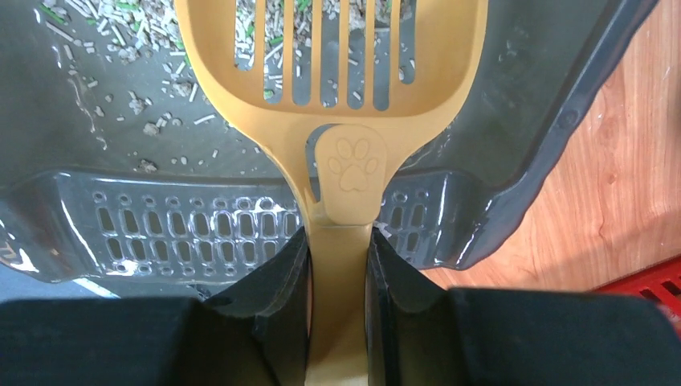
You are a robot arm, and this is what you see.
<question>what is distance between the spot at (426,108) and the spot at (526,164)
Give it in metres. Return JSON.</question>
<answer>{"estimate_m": 0.054}</answer>
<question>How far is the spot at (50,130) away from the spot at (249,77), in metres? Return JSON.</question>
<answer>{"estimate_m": 0.129}</answer>
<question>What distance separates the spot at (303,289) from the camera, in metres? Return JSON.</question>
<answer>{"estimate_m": 0.105}</answer>
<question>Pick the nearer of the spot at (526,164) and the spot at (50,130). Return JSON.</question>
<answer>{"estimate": "spot at (526,164)"}</answer>
